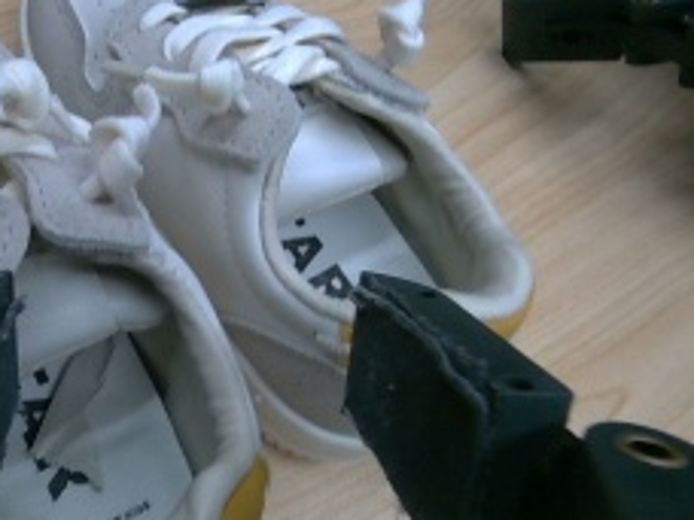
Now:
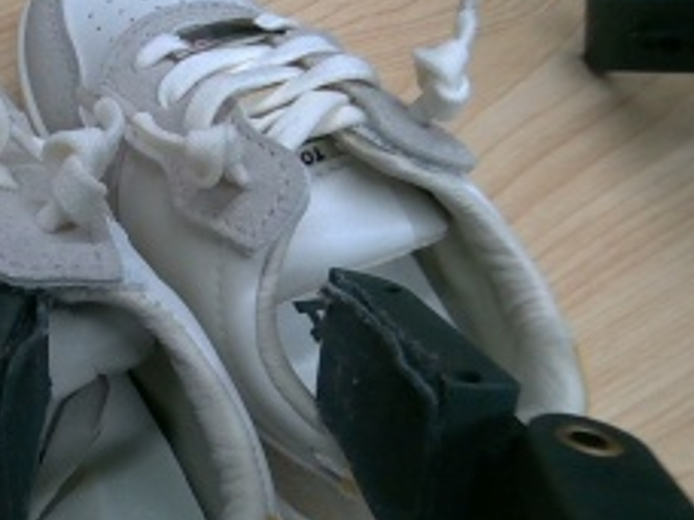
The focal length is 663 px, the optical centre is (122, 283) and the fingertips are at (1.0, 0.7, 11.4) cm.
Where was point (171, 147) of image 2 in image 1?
[183, 86]
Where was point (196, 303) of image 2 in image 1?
[205, 227]
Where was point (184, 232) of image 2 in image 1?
[193, 160]
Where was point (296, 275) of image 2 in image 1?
[291, 201]
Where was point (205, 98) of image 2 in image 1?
[207, 47]
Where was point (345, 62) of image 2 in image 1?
[319, 22]
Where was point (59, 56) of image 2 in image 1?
[63, 27]
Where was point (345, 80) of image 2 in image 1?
[320, 36]
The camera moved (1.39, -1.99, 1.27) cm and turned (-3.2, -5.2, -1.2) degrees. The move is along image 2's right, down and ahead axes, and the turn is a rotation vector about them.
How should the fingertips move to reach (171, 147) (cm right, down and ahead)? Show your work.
Match in image 1: (183, 86)
Lens distortion: small
With the camera's turn undone = (183, 86) rotated by (3.2, 5.2, 1.2) degrees = (251, 44)
Disparity in y = 44 - 147 = -103 px
Pixels from centre = 44 - 283 = -239 px
Depth = (focal length * move down - pixels from centre * move ahead) / disparity = (663 * (-1.99) - (-239) * 1.27) / (-103) = (-1319.37 - (-303.53)) / (-103) = -1015.84 / (-103) = 9.9 cm
Right of the camera = (x - centre x) * depth / focal length = (171 - 122) * 9.9 / 663 = 0.7 cm
Down from the camera = (y - centre y) * depth / focal length = (147 - 283) * 9.9 / 663 = -2.0 cm
From the fingertips = (right, down, depth) - fingertips = (0.7, -2.0, 9.9) - (1.0, 0.7, 11.4) = (-0.3, -2.7, -1.5) cm
Between the fingers? no
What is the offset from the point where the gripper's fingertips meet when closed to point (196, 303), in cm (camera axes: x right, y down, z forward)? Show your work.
Match in image 1: (205, 227)
Lens distortion: small
With the camera's turn undone = (205, 227) rotated by (3.2, 5.2, 1.2) degrees = (269, 191)
Disparity in y = 191 - 303 = -112 px
Pixels from centre = 191 - 283 = -92 px
Depth = (focal length * move down - pixels from centre * move ahead) / disparity = (663 * (-1.99) - (-92) * 1.27) / (-112) = (-1319.37 - (-116.84)) / (-112) = -1202.53 / (-112) = 10.7 cm
Right of the camera = (x - centre x) * depth / focal length = (196 - 122) * 10.7 / 663 = 1.2 cm
Down from the camera = (y - centre y) * depth / focal length = (303 - 283) * 10.7 / 663 = 0.3 cm
From the fingertips = (right, down, depth) - fingertips = (1.2, 0.3, 10.7) - (1.0, 0.7, 11.4) = (0.2, -0.4, -0.7) cm
Between the fingers? yes
